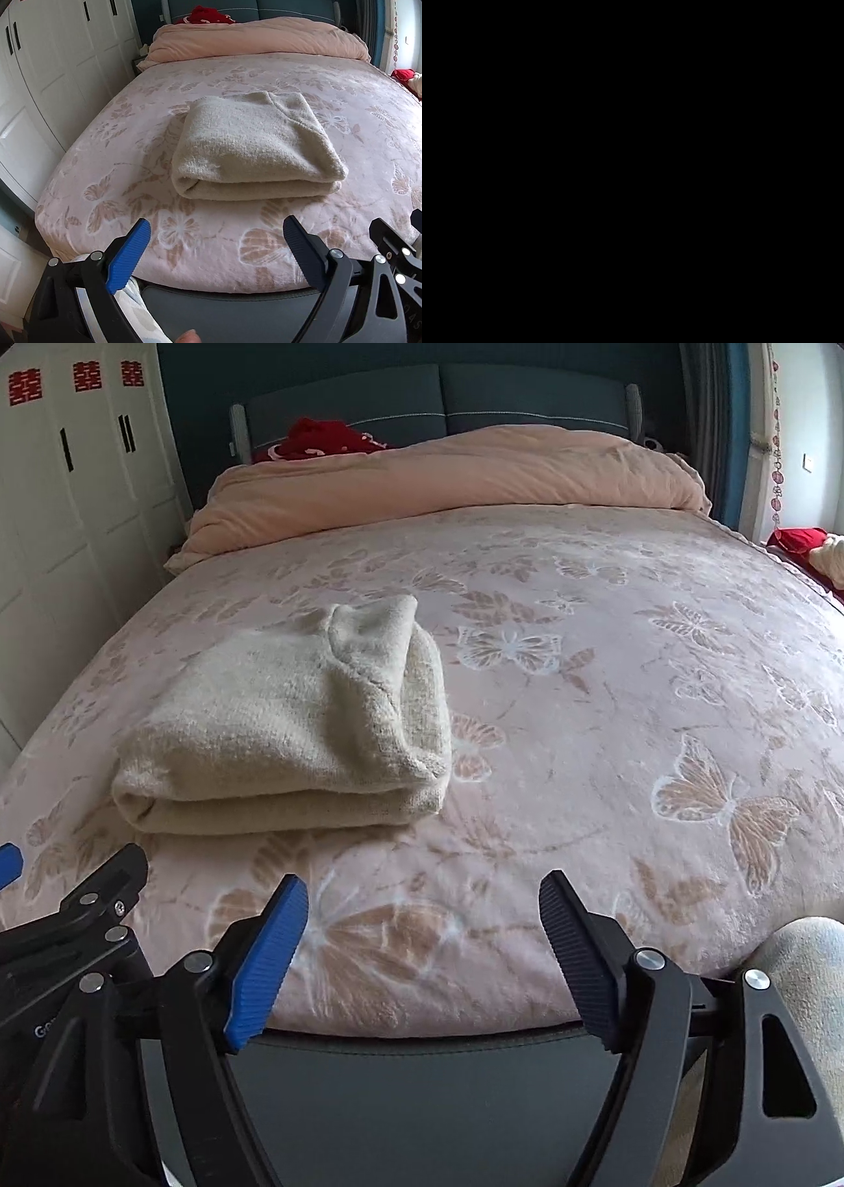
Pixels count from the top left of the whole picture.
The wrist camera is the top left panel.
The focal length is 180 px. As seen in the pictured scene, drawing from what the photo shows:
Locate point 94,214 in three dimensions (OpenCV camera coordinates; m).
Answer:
(-0.203, 0.075, 0.256)

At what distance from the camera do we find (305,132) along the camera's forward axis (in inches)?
8.60

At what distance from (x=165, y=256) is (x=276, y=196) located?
0.166m

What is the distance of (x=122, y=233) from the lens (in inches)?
9.03

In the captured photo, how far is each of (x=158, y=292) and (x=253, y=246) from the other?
14.7 cm

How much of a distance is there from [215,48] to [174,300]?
1053mm

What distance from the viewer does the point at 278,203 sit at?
0.229 m

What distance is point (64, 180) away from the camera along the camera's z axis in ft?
1.071

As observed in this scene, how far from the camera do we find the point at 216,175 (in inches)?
8.44

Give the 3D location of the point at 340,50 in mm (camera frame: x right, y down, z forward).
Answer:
(954, -893, 805)

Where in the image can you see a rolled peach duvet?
(256, 41)

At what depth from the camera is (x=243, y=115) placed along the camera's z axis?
0.268 metres

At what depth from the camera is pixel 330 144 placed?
0.196 metres

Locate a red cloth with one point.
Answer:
[208, 15]

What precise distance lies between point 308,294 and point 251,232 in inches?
4.75

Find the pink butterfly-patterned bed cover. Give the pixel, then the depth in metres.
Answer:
(359,142), 0.280 metres

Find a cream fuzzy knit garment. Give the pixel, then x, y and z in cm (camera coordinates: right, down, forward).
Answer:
(253, 148), at (5.1, -2.8, 20.7)

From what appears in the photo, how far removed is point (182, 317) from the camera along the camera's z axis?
167 millimetres

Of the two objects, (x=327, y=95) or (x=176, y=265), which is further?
(x=327, y=95)

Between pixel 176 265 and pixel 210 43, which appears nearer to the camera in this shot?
pixel 176 265

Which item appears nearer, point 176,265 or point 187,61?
point 176,265
